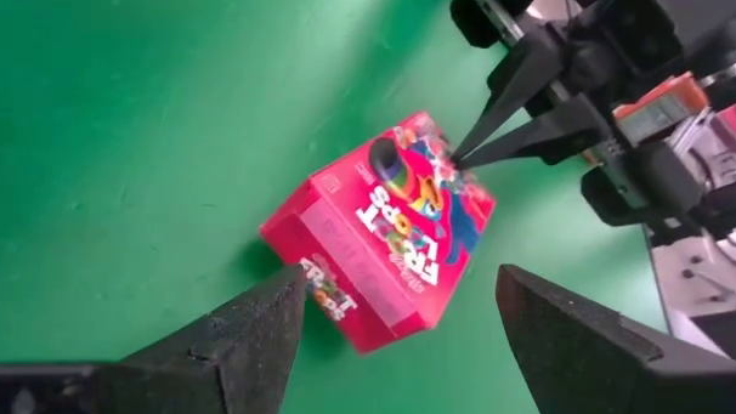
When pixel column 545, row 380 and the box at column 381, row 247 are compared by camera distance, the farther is the box at column 381, row 247.
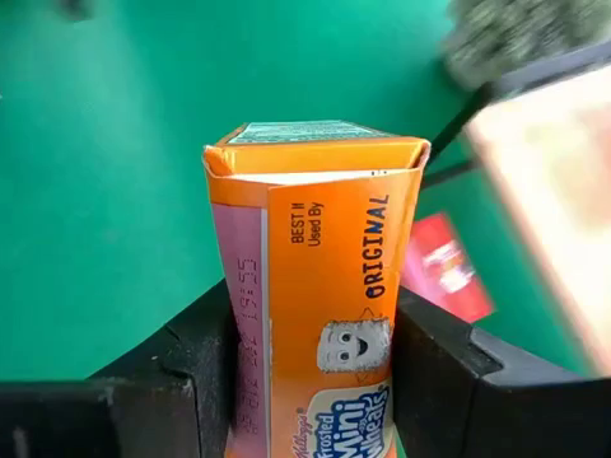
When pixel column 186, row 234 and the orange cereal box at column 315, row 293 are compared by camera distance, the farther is pixel column 186, row 234.
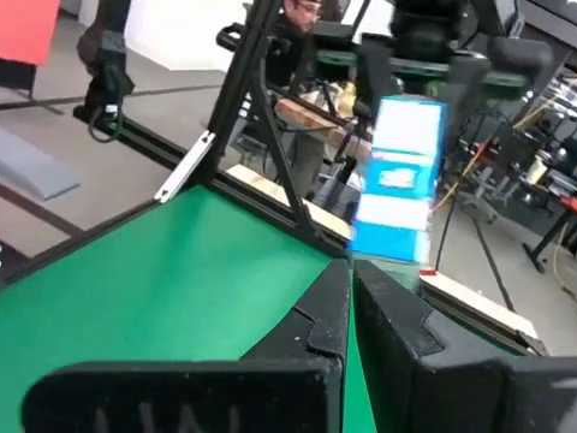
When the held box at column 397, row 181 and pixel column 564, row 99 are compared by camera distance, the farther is pixel column 564, row 99.
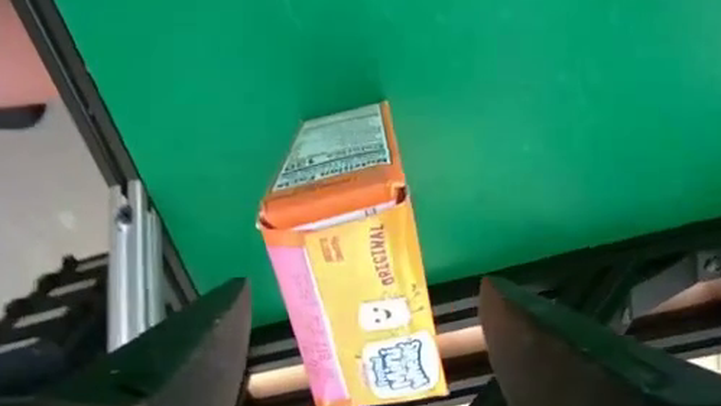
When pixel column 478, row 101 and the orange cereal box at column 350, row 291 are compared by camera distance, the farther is pixel column 478, row 101.
